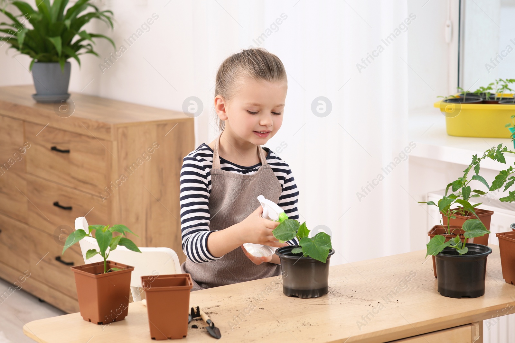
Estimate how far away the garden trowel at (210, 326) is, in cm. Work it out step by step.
Opposite edges: (188, 315), (220, 334)
Real size ≈ 7.7 cm
Size in pixels = √((220 - 188)² + (334 - 315)²) = 37 px
Focal length ≈ 1450 px
Depth = focal length · real size / size in pixels = 1450 · 7.7 / 37 = 301.8 cm
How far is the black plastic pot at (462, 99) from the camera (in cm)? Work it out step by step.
Opposite edges: (442, 99), (482, 99)
Real size ≈ 11.8 cm
Size in pixels = 482 - 442 = 40 px
Depth = focal length · real size / size in pixels = 1450 · 11.8 / 40 = 427.8 cm
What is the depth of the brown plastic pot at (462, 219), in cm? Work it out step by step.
Opposite edges: (440, 213), (491, 218)
Real size ≈ 11.8 cm
Size in pixels = √((491 - 440)² + (218 - 213)²) = 51 px
Depth = focal length · real size / size in pixels = 1450 · 11.8 / 51 = 335.5 cm
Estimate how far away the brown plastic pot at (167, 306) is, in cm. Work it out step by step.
Opposite edges: (166, 274), (165, 339)
Real size ≈ 13.0 cm
Size in pixels = √((166 - 165)² + (339 - 274)²) = 65 px
Depth = focal length · real size / size in pixels = 1450 · 13.0 / 65 = 290.0 cm
